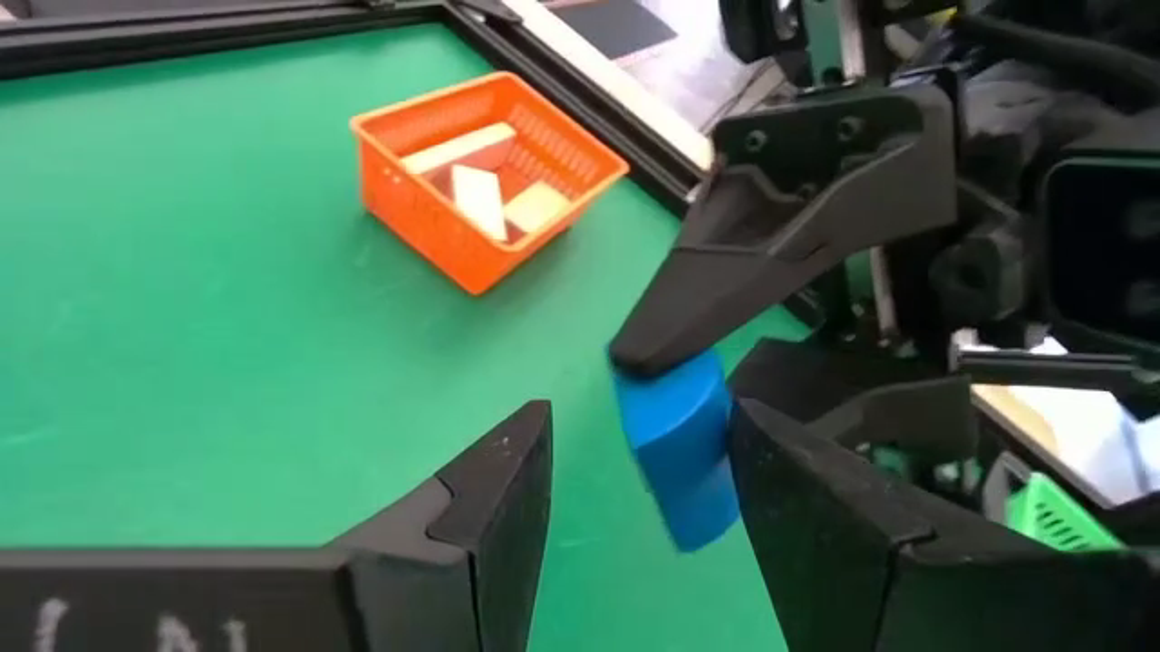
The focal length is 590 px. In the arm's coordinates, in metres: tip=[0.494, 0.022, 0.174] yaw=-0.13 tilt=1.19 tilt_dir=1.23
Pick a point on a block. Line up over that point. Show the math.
Block: at (680, 444)
Spot straight below the gripper: (639, 432)
Offset right in the picture: about 0.006 m
Offset up in the picture: about -0.003 m
Picture right, in the arm's axes = (cos(yaw), sin(yaw)) = (cos(-0.13), sin(-0.13)) = (0.992, -0.130)
Picture up, in the arm's axes = (-sin(yaw), cos(yaw)) = (0.130, 0.992)
Move = offset right * picture right + offset up * picture up = 0.006 * (0.992, -0.130) + (-0.003) * (0.130, 0.992) = (0.006, -0.004) m
Target = tip + move = (0.494, 0.022) + (0.006, -0.004) = (0.500, 0.018) m
Length of the move = sqrt(0.006^2 + (-0.004)^2) = 0.007 m
Lined up to begin with (within 0.02 m)? 0.007 < 0.02, so yes
